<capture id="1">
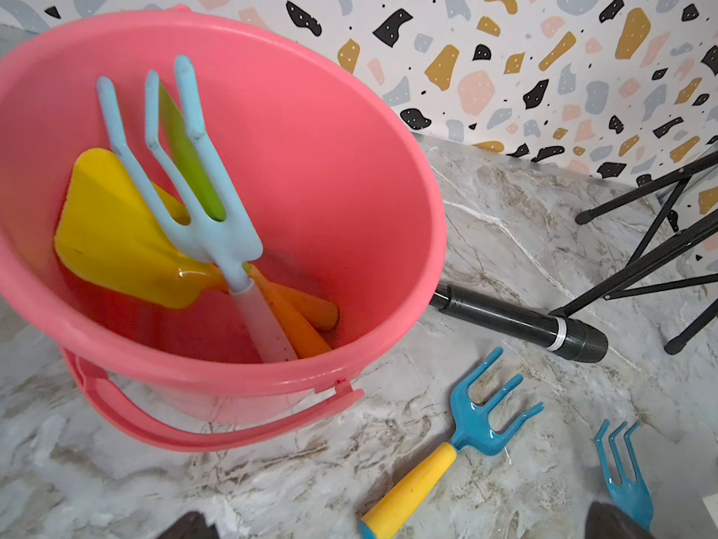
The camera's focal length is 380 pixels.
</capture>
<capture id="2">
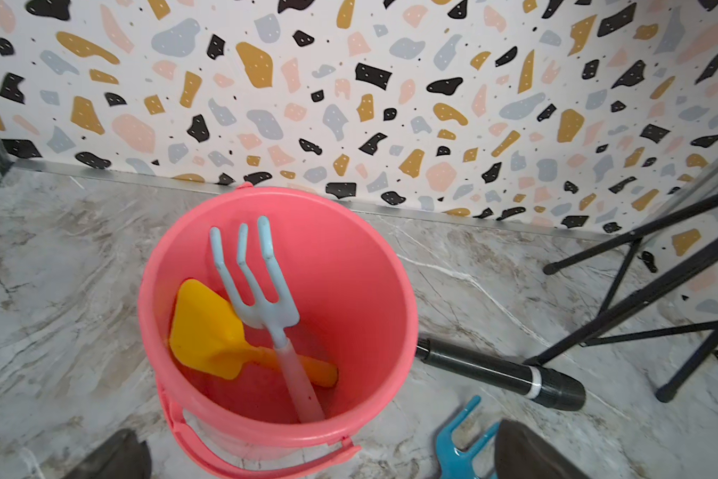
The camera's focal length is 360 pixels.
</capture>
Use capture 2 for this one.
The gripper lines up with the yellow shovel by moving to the left.
